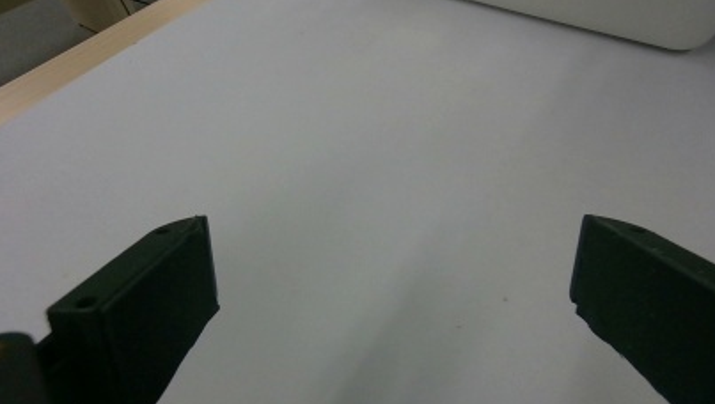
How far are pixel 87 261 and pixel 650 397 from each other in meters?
0.271

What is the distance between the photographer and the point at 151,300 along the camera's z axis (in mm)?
69

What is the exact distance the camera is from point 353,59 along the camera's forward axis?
0.301 metres

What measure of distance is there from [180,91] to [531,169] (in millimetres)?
255

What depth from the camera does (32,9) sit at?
1.906 meters

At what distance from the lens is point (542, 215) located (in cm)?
20.2

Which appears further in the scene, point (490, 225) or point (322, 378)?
point (490, 225)

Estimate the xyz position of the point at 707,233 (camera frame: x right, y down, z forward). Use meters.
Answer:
(0.174, 0.015, 0.187)

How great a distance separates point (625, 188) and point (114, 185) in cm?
30.0

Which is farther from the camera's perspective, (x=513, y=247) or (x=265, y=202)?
(x=265, y=202)

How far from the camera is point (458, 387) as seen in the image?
6.16 inches

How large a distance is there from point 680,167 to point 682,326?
20.1 cm

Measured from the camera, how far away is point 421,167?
0.229 m

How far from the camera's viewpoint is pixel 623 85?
0.839 feet

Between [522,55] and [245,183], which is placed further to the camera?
[522,55]

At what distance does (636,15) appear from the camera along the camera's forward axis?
10.25 inches

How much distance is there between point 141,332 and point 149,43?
1.147 feet

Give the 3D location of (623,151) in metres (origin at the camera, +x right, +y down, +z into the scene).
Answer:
(0.156, -0.030, 0.223)

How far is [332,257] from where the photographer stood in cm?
19.7

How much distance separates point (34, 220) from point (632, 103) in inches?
14.82

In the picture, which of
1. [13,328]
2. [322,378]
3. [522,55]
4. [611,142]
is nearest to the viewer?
[322,378]

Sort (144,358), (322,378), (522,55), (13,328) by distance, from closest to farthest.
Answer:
(144,358), (322,378), (13,328), (522,55)

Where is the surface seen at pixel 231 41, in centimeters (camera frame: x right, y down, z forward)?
(-10.8, -13.8, 33.0)
